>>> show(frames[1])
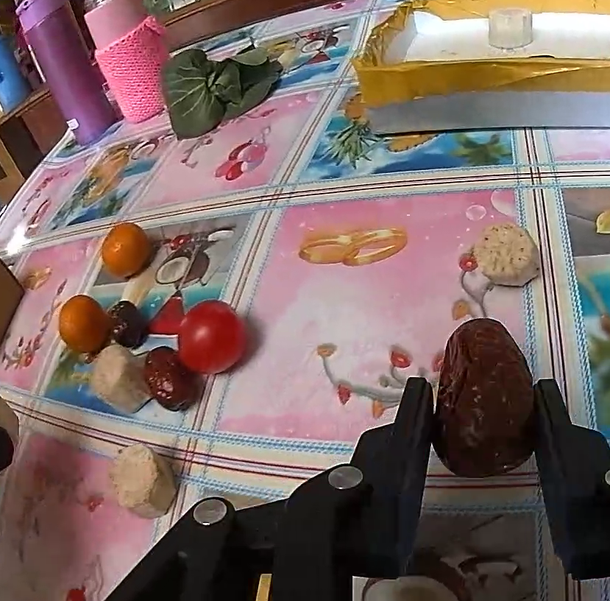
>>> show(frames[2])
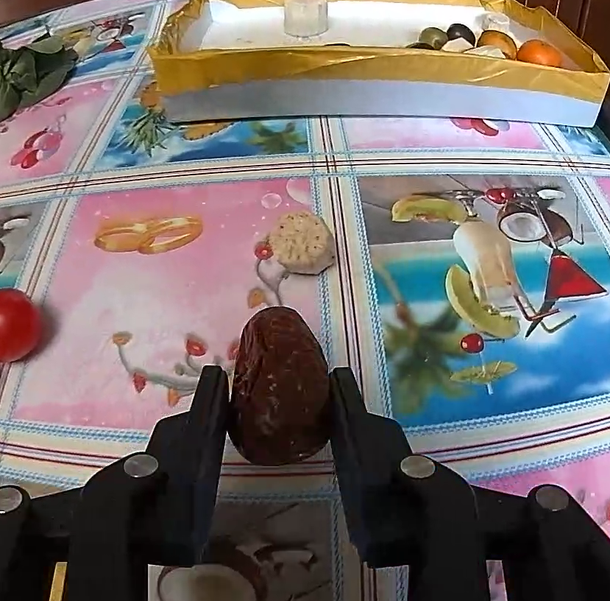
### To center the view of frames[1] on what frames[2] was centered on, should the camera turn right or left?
right

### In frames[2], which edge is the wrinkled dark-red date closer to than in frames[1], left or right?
left

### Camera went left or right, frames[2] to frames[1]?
left

